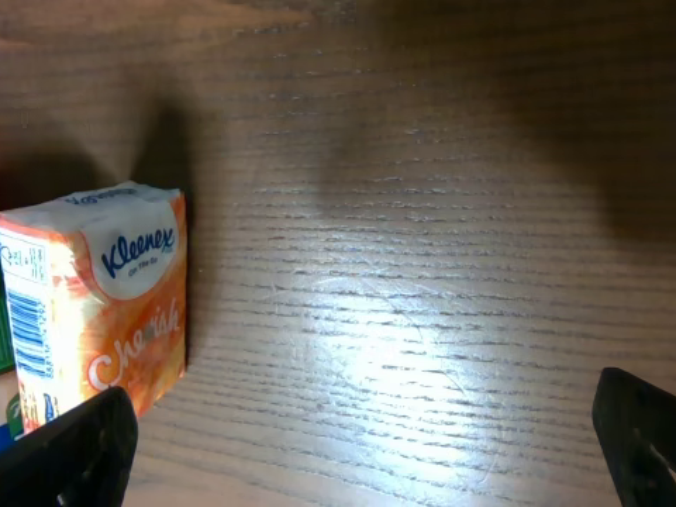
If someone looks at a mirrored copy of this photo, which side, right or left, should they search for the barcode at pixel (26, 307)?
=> right
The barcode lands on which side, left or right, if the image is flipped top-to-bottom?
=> left
